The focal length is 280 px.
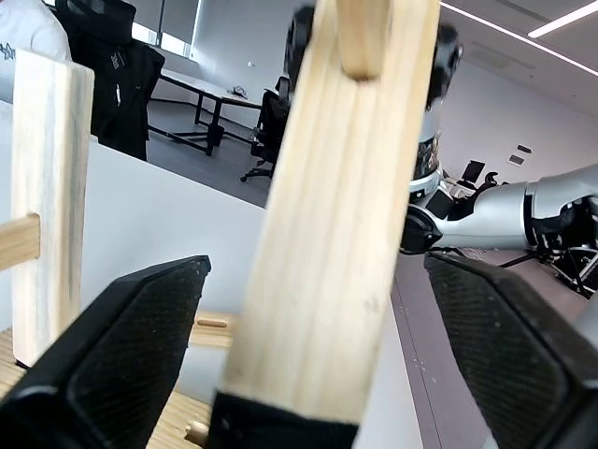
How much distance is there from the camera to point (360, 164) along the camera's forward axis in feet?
0.263

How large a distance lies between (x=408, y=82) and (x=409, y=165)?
0.025 m

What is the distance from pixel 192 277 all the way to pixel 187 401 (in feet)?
0.619

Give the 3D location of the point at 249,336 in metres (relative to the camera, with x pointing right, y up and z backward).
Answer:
(-0.015, -0.023, -0.070)

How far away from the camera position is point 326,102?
0.275ft

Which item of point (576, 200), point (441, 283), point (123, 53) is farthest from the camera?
point (123, 53)

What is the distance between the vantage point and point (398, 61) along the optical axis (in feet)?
0.276

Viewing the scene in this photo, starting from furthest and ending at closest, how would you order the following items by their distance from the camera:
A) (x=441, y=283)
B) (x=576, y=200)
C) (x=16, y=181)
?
(x=576, y=200) > (x=16, y=181) > (x=441, y=283)

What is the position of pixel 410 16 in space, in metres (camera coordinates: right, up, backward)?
(0.031, 0.069, -0.086)

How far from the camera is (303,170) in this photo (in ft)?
0.267

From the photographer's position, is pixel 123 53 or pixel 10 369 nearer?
pixel 10 369

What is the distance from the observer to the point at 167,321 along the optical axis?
7.5 cm

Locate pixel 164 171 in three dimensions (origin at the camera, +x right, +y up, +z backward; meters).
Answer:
(-0.338, 0.168, -0.668)

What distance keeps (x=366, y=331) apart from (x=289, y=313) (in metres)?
0.020

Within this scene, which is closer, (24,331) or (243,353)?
(243,353)

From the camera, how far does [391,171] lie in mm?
80

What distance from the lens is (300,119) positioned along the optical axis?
8.4cm

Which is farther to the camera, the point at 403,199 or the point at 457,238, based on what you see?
the point at 457,238

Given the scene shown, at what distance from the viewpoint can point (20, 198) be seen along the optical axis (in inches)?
6.78

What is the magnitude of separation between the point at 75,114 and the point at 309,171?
0.559 feet

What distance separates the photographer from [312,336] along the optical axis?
0.069 meters

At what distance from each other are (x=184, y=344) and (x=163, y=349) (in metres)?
0.013

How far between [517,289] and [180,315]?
87mm
